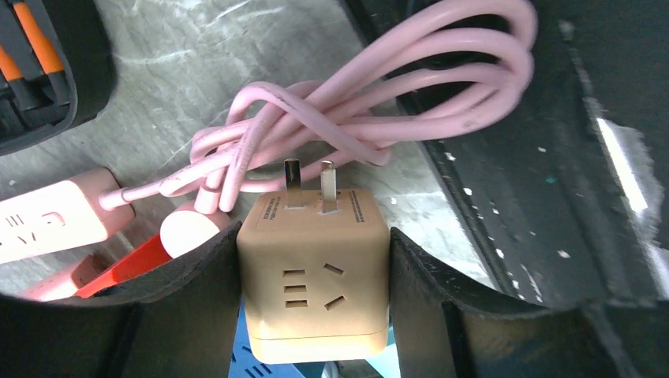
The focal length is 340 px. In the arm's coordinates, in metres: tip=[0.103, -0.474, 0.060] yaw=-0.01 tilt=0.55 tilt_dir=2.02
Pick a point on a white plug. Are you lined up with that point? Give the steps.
White plug: at (54, 220)
Going straight down, the gripper lands at: (319, 230)
Offset right in the image ≈ -0.185 m
Offset up in the image ≈ -0.029 m, after correcting for the viewing angle (in raw pixels, the point is above the landing spot)
Image right, in the arm's axes = (cos(yaw), sin(yaw)) = (cos(-0.01), sin(-0.01)) = (1.000, -0.010)
Image up, in the arm's axes = (-sin(yaw), cos(yaw)) = (0.010, 1.000)
Move = offset right × image right + offset up × image up = -0.185 × (1.000, -0.010) + (-0.029) × (0.010, 1.000) = (-0.185, -0.027) m
Target = tip + move = (0.103, -0.474) + (-0.185, -0.027) = (-0.082, -0.501) m
Distance to move = √((-0.185)² + (-0.027)²) = 0.187 m
Lined up (within 0.02 m)? 0.187 ≥ 0.02, so no
